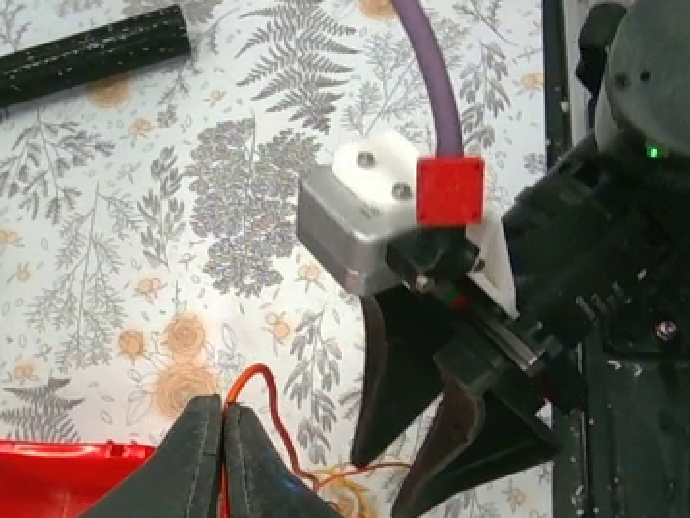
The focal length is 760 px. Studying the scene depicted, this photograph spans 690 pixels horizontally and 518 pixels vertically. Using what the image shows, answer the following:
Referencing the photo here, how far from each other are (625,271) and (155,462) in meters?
0.230

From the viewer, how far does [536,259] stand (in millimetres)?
292

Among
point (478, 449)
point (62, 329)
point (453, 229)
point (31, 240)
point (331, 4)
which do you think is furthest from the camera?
point (331, 4)

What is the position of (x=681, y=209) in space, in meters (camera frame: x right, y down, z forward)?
(0.113, -0.016, 0.280)

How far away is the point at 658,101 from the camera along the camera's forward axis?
0.230 metres

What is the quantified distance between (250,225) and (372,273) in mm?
334

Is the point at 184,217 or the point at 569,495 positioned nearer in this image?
the point at 569,495

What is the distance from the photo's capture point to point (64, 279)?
543 millimetres

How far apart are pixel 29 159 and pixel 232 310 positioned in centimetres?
22.3

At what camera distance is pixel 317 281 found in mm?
535

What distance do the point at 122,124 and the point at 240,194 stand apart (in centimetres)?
12.3

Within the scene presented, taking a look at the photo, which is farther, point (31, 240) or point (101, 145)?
point (101, 145)

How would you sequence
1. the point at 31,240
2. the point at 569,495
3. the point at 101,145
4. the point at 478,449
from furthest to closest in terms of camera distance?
1. the point at 101,145
2. the point at 31,240
3. the point at 569,495
4. the point at 478,449

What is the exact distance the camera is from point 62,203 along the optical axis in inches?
22.62

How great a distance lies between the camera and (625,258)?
0.958ft

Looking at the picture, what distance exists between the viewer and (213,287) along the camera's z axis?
536 mm

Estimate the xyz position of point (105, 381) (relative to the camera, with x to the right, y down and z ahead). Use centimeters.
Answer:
(-16.5, 8.4, 50.4)

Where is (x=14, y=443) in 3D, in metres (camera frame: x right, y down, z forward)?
(-0.189, 0.105, 0.405)

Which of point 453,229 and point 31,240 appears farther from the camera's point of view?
point 31,240

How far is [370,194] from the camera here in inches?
9.18

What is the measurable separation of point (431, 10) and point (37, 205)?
0.354 meters

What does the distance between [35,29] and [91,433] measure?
38.3 cm

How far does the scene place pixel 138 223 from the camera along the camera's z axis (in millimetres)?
563
